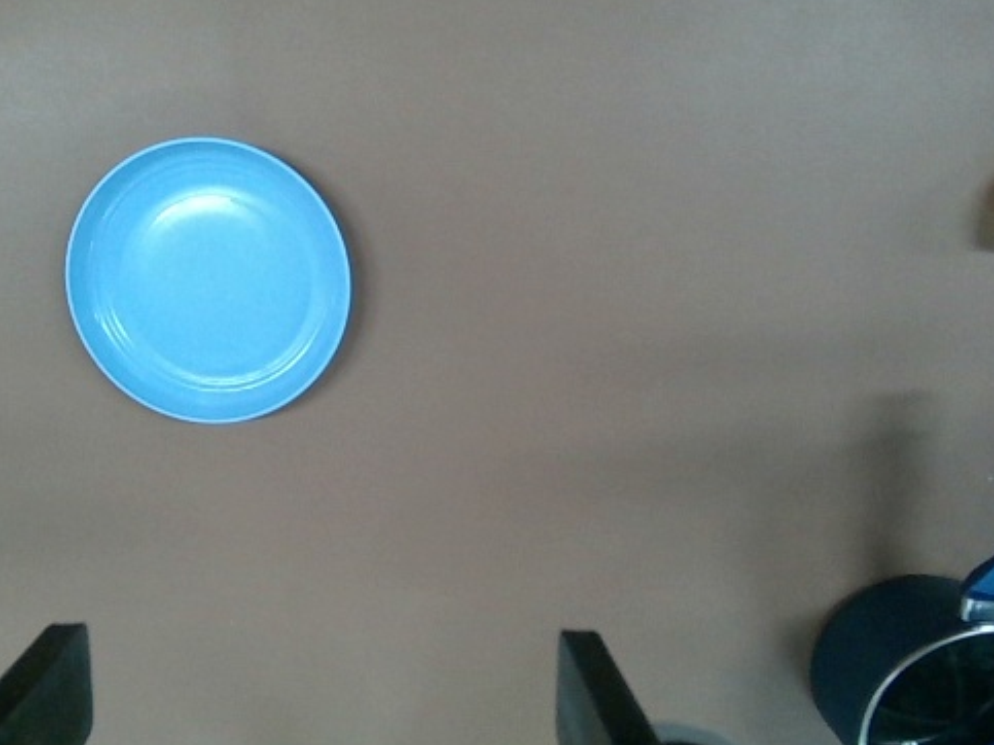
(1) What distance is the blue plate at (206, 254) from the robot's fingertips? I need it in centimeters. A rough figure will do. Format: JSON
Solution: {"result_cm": 44}
